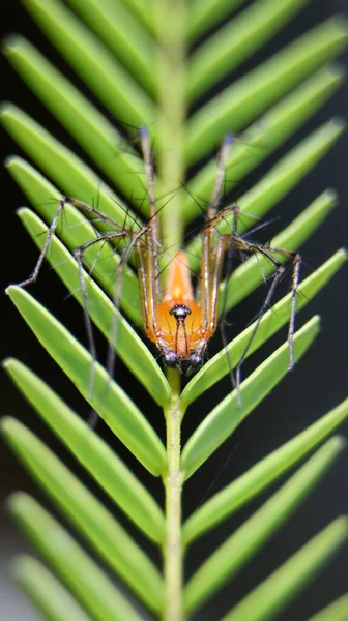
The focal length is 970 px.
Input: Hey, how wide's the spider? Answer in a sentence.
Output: For the spider, the width is 1.7 centimeters.
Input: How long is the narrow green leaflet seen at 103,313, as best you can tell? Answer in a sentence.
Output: At its longest, the narrow green leaflet seen at 103,313 measures roughly 1.3 centimeters.
